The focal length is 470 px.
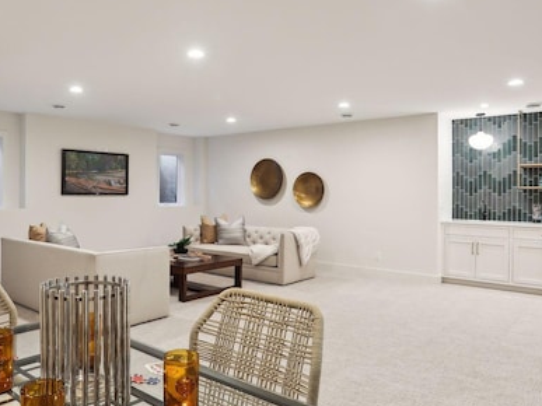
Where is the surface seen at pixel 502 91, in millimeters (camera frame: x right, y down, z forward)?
(2435, -1189, 5279)

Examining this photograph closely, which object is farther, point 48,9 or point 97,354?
point 48,9

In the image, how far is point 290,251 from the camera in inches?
254

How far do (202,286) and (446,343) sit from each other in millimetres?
3093

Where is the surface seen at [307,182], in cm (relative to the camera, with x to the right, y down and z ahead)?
(58, -34, 784)

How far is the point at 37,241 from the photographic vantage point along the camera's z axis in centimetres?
481

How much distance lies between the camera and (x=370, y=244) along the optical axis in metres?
7.22

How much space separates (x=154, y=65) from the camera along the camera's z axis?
399 cm

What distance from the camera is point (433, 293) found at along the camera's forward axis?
20.1ft

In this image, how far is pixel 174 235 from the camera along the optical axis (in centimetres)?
847

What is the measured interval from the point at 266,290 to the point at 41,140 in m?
3.86

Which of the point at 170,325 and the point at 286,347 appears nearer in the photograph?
the point at 286,347

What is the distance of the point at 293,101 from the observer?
18.7 feet

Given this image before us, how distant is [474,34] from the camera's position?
339cm

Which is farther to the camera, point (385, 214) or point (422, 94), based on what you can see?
point (385, 214)

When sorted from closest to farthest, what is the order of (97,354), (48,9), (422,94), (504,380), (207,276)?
(97,354)
(48,9)
(504,380)
(422,94)
(207,276)

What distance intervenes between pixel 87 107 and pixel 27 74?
1.73 m

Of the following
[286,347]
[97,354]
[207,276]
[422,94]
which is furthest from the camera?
[207,276]

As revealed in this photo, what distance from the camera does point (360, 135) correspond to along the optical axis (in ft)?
24.0

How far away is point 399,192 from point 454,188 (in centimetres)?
95

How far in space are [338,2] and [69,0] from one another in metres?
1.57

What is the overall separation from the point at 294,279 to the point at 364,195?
1.74 meters

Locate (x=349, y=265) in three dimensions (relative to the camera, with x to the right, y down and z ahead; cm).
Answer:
(118, 96, 739)
